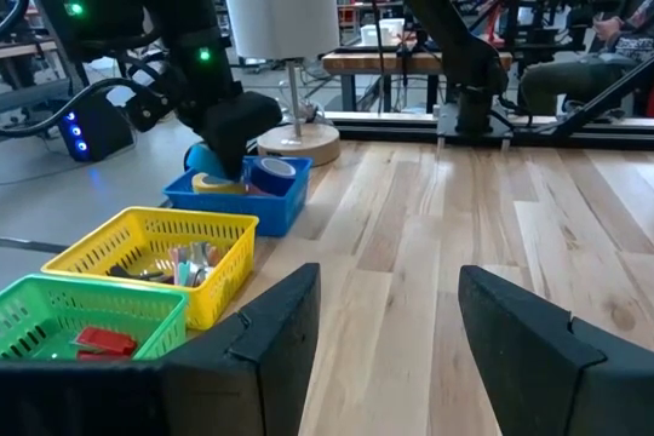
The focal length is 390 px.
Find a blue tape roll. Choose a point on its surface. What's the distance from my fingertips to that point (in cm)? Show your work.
Where the fingertips would meet: at (393, 290), depth ≈ 11.0 cm
Blue tape roll: at (274, 173), depth ≈ 45.3 cm
Forward = object depth − fingertip depth = 45.3 − 11.0 = 34.3 cm
Right of the fingertips ≈ -10.5 cm
Down from the fingertips ≈ -7.4 cm
Total distance = √(forward² + right² + down²) = √(34.3² + (-10.5)² + (-7.4)²) = 36.6 cm
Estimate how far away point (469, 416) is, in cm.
25.9
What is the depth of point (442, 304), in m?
0.352
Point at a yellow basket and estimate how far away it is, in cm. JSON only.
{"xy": [131, 241], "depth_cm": 41.0}
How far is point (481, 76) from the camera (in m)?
0.615
